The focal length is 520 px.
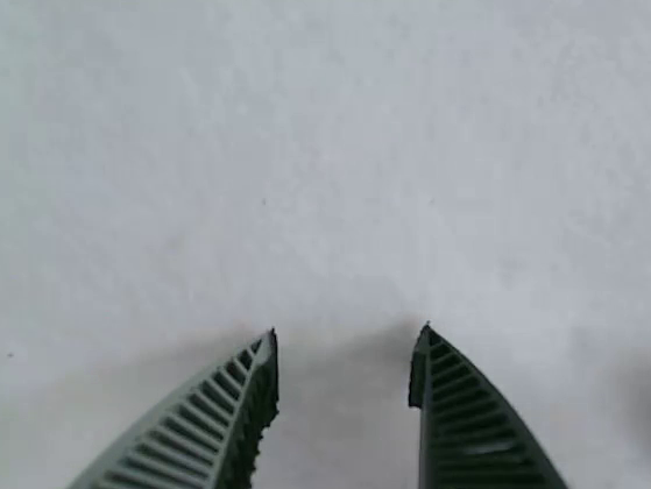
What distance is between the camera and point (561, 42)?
0.138m

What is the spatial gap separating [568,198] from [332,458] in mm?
90

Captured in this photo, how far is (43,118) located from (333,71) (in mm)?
73

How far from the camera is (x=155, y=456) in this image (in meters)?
0.082

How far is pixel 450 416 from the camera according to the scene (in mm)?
93

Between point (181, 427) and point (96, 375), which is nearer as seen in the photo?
point (181, 427)

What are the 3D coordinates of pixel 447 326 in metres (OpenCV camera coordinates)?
(0.031, 0.021, 0.136)

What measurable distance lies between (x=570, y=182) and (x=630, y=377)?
53 mm

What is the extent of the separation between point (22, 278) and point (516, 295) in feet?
0.410

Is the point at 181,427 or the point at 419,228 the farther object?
the point at 419,228

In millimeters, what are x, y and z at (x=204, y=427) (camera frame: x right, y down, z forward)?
(-21, 32, 90)

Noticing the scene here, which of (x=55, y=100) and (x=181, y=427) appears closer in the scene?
(x=181, y=427)

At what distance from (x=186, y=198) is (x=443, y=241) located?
6.6cm

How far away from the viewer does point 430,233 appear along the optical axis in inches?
5.34

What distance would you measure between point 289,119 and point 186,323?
0.058 m

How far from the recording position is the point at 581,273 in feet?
0.454

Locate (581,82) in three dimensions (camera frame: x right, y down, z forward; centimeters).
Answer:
(6.6, -4.2, 13.9)

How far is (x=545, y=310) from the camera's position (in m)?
0.137

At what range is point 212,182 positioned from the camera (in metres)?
0.133

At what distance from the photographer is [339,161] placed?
13.5cm

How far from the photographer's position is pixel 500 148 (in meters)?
0.137
